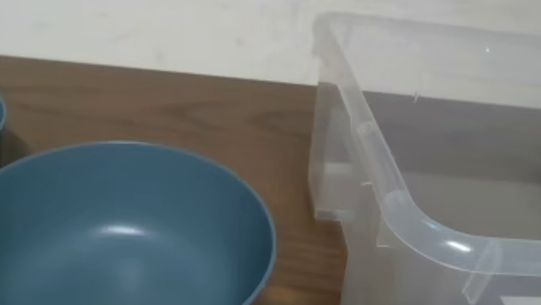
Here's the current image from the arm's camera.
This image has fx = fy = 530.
Q: Estimate, in the real 3D scene, the distance from the point at [378, 107] to the point at [58, 286]. Round it.
A: roughly 28 cm
Q: I'd like the distance from the camera to the point at [128, 31]. Round it.
A: roughly 58 cm
Q: How far does the camera sit from the point at [333, 70]? Round it.
A: roughly 33 cm
Q: How do the point at [396, 250] and the point at [412, 36] compare, which is closer to the camera?
A: the point at [396, 250]
Q: distance from camera to the point at [58, 286]? Round it.
A: roughly 31 cm
